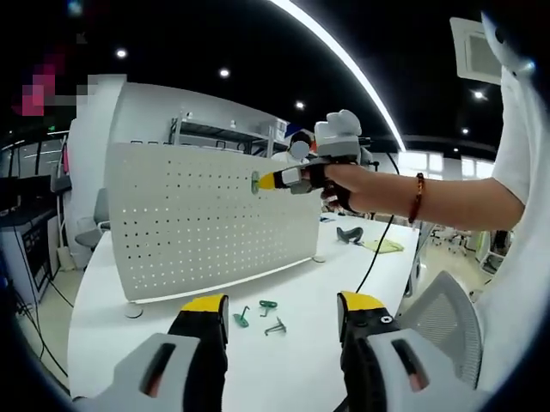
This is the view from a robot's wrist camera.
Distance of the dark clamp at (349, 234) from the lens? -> 1.07 m
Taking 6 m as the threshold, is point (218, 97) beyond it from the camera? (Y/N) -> N
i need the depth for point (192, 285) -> 0.41 m
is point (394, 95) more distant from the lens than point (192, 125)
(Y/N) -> Y
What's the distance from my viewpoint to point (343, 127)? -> 0.23 m
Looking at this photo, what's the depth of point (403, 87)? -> 2.02 m
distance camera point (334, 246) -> 0.94 m
